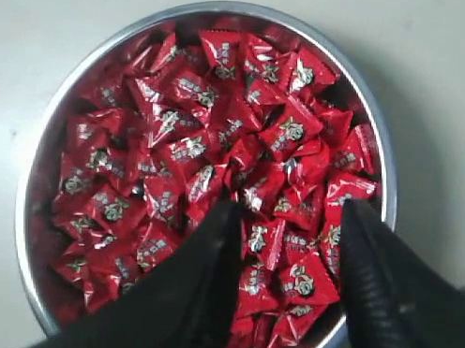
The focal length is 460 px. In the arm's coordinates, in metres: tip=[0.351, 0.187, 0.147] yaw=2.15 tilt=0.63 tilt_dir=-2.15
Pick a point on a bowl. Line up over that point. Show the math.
Bowl: pixel (37, 245)
Where the gripper would land: (362, 220)
Gap right in the picture ≈ -0.194 m
Gap up in the picture ≈ -0.019 m
Picture right, in the arm's axes = (cos(yaw), sin(yaw)) = (cos(2.15), sin(2.15)) = (-0.547, 0.837)
Picture up, in the arm's axes = (-sin(yaw), cos(yaw)) = (-0.837, -0.547)
Move = gap right × picture right + gap up × picture up = -0.194 × (-0.547, 0.837) + (-0.019) × (-0.837, -0.547) = (0.122, -0.152) m
New position = tip + move = (0.351, 0.187) + (0.122, -0.152) = (0.473, 0.035) m
Length of the move = √(0.122² + (-0.152)²) = 0.195 m
Lined up already (within 0.02 m)? 0.195 ≥ 0.02, so no
